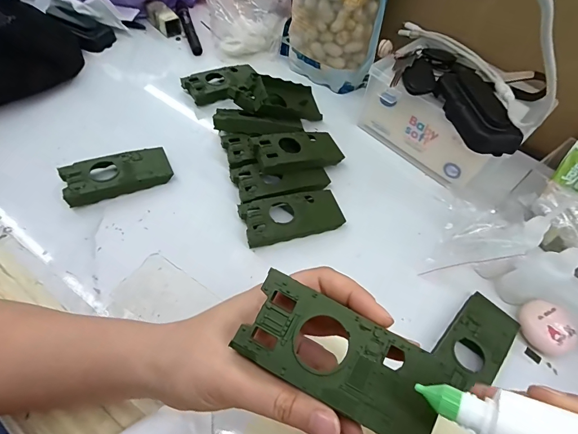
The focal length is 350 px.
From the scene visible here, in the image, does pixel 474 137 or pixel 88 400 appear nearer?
pixel 88 400

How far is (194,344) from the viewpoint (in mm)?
189

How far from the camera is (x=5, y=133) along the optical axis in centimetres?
39.0

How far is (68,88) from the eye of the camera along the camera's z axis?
0.445m

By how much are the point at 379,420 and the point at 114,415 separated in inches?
7.64

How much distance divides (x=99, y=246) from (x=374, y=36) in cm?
41.5

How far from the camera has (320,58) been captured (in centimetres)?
47.8

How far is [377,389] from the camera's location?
16.9 cm

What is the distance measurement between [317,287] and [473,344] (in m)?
0.180

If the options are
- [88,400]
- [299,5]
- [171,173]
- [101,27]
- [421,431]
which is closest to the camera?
[421,431]

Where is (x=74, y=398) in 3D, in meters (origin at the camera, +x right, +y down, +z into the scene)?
(-0.134, 0.113, 0.216)

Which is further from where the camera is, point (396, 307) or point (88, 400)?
point (396, 307)

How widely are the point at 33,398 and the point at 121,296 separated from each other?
0.352 ft

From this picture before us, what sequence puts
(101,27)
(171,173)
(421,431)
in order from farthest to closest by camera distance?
(101,27)
(171,173)
(421,431)

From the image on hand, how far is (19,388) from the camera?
0.201 metres

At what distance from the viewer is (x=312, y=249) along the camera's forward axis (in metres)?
0.348

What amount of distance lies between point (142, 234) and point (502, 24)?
0.468 m

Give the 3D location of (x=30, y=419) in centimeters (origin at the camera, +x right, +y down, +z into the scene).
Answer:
(-18.7, 14.6, 25.0)

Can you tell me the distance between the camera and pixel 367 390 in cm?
16.8

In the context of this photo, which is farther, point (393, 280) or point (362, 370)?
point (393, 280)

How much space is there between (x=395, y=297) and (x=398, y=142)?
0.204 m

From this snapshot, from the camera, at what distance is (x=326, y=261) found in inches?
13.56

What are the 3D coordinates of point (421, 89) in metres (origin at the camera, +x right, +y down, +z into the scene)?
(0.139, -0.134, 0.364)
